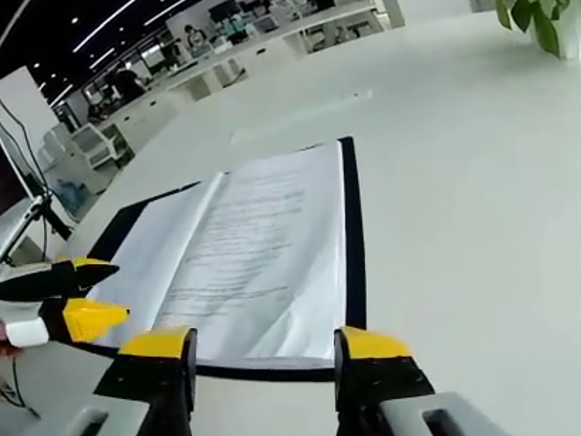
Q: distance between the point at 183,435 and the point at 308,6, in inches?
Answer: around 189.9 inches
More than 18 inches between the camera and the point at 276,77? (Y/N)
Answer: Y
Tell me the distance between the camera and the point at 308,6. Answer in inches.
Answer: around 144.1 inches
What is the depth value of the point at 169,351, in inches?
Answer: around 3.3 inches
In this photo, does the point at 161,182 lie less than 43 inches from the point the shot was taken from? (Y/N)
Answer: Y
